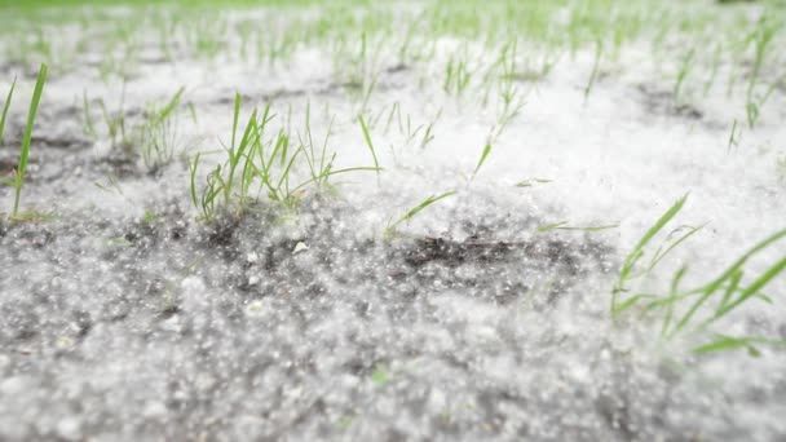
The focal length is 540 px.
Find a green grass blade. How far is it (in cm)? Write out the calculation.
Location: (29, 136)
Edge pixels: (12, 216), (43, 65)
Size in the image = √((43 - 12)² + (216 - 65)²) = 154 px
Real size ≈ 8.5 cm
Distance from the camera = focal length × real size / size in the image = 540 × 8.5 / 154 = 29.8 cm
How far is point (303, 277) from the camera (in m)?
0.31
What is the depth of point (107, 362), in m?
0.26
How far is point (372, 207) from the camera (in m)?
0.34
